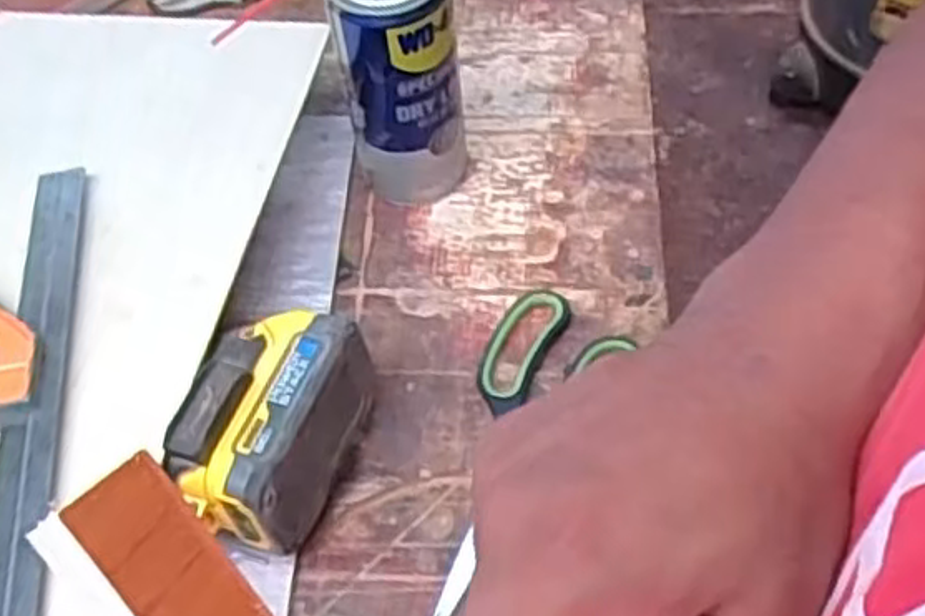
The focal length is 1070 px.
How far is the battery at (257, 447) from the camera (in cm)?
49.1
